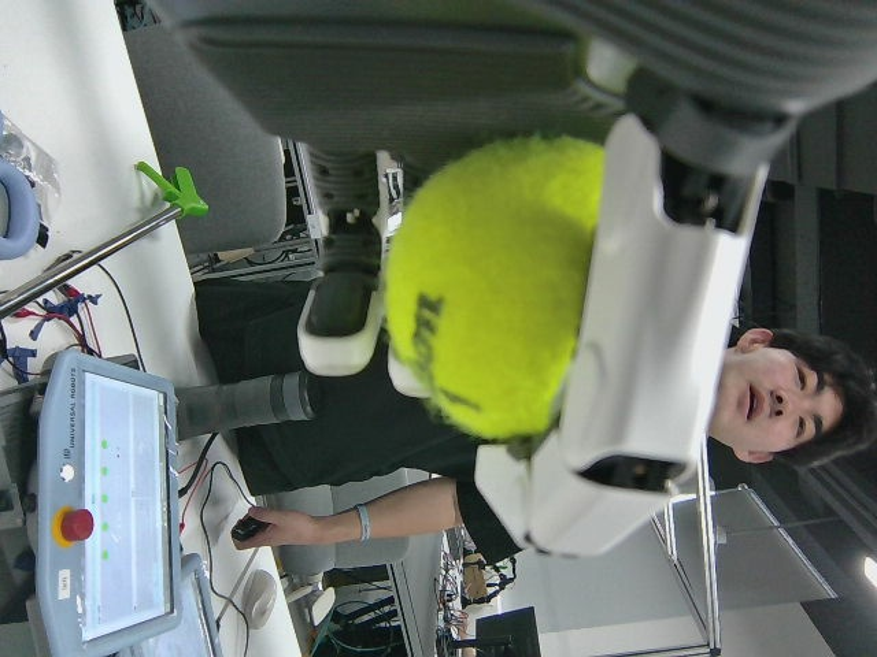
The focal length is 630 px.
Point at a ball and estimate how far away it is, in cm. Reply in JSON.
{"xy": [496, 282], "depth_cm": 10.3}
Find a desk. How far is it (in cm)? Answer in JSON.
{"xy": [151, 308], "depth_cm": 94.7}
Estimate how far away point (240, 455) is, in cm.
114.2
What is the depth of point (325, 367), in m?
0.171
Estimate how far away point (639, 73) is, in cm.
7.4
